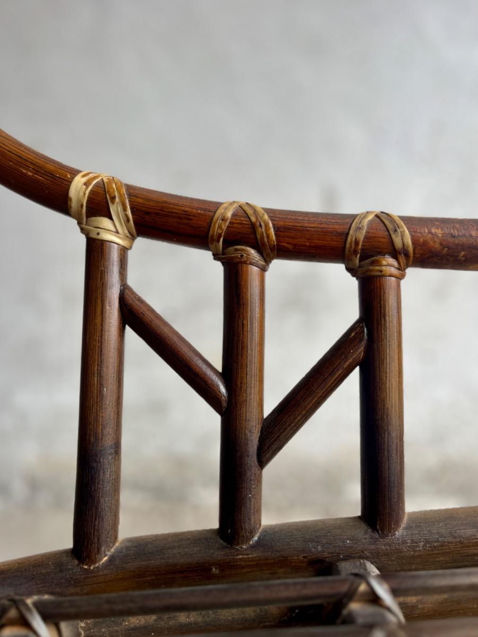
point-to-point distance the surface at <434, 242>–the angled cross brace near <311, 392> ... 0.104 m
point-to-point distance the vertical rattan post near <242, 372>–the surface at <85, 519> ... 0.109 m
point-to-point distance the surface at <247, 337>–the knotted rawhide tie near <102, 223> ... 0.095 m
